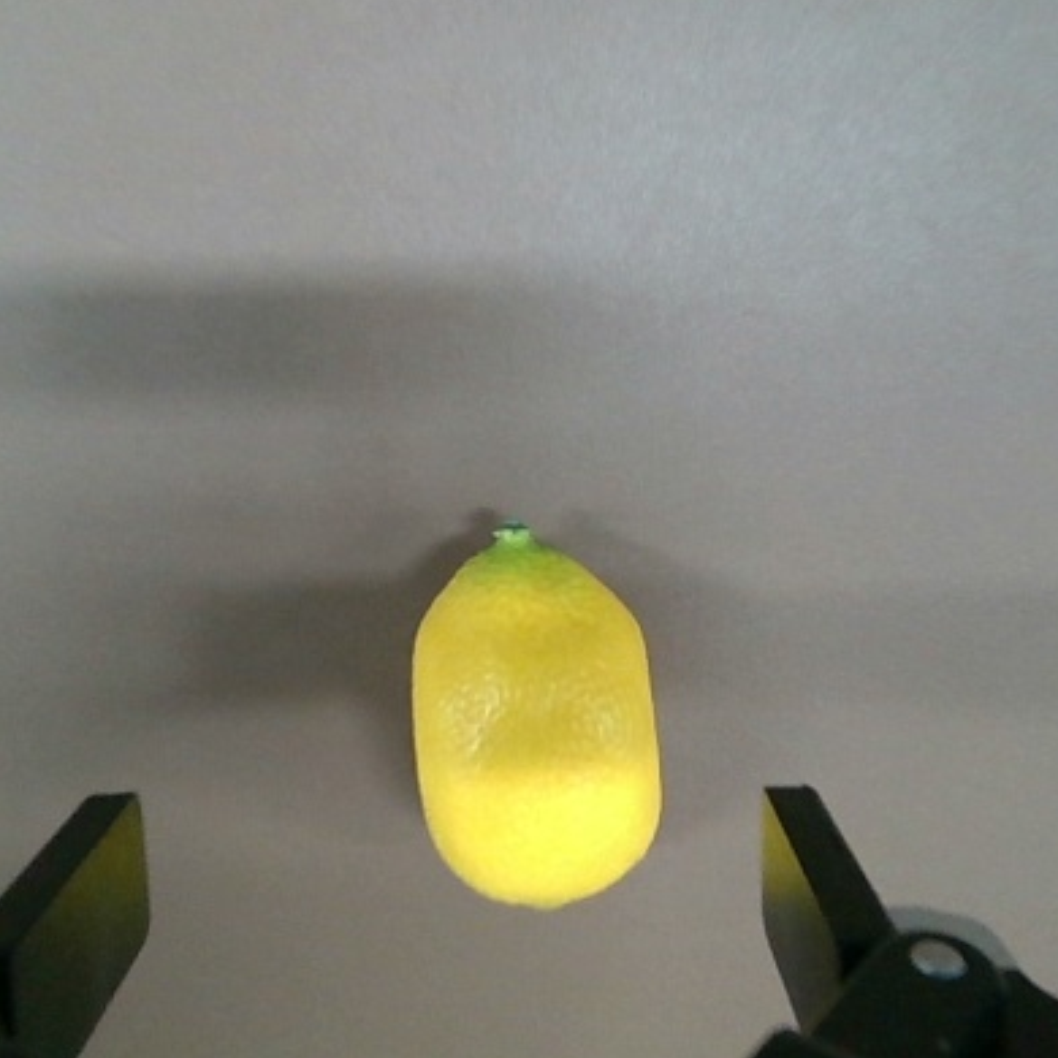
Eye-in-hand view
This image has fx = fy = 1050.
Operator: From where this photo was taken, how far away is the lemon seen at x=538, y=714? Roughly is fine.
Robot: It's about 22 centimeters away.
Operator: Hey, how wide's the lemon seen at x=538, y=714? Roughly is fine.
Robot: Around 5 centimeters, I'd say.
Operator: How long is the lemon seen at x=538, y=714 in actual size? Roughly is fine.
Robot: Maybe 8 centimeters.
